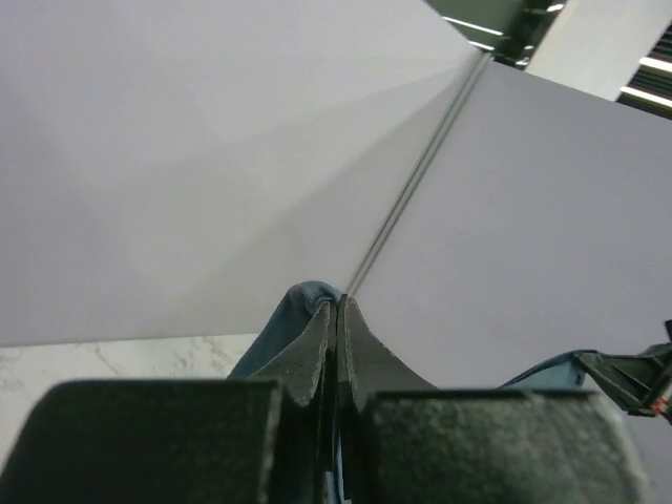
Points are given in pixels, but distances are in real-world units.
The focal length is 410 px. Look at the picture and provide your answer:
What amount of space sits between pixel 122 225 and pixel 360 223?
608 millimetres

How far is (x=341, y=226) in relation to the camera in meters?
1.125

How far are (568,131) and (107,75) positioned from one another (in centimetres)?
90.2

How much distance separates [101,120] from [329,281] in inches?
28.94

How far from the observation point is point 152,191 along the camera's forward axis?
2.559 feet

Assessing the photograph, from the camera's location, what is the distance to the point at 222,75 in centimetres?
73.1

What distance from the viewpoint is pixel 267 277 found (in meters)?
1.081

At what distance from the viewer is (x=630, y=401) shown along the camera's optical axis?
0.491m

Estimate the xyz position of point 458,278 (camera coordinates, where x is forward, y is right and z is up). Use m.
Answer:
(1.050, 0.297, -0.064)

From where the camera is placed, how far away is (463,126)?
107.8 centimetres

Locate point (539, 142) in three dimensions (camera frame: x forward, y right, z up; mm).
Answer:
(939, 453, 256)

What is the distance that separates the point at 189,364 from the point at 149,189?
1.403 ft

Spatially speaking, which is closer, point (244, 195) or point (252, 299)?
point (244, 195)

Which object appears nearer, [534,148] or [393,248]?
[534,148]

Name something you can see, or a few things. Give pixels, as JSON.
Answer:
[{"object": "cloth", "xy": [305, 302]}]

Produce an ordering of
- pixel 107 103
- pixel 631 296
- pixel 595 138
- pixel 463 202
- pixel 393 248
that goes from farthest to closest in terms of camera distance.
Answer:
1. pixel 393 248
2. pixel 463 202
3. pixel 595 138
4. pixel 631 296
5. pixel 107 103

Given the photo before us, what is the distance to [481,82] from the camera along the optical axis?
41.52 inches

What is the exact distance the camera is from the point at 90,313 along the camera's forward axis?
853 millimetres
